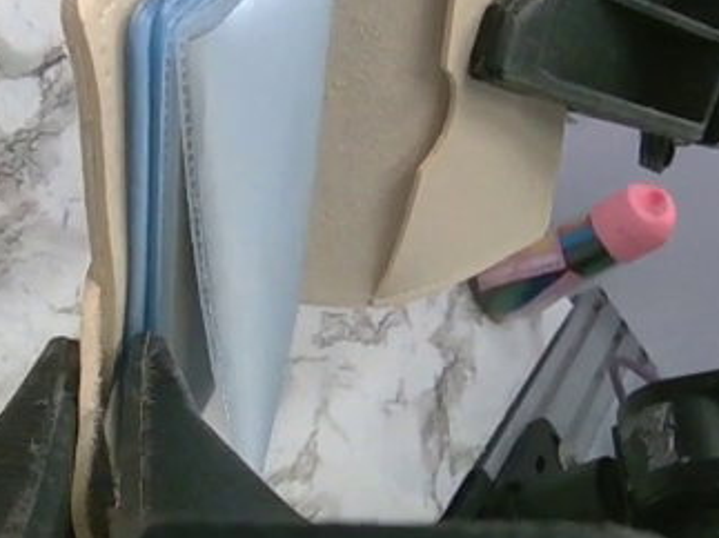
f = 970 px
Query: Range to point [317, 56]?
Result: 6.7 in.
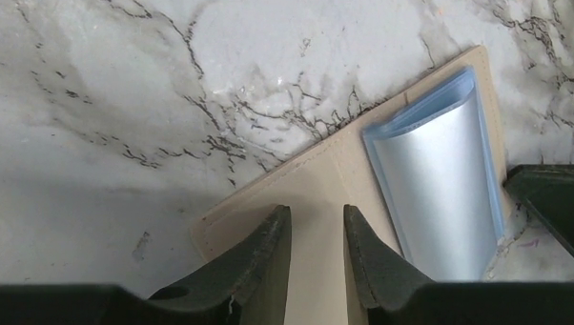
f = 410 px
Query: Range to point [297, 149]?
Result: 6.1 in.
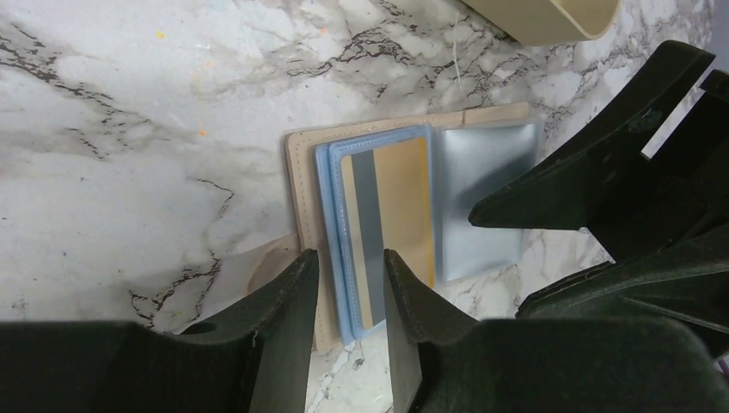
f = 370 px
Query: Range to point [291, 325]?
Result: 3.5 in.
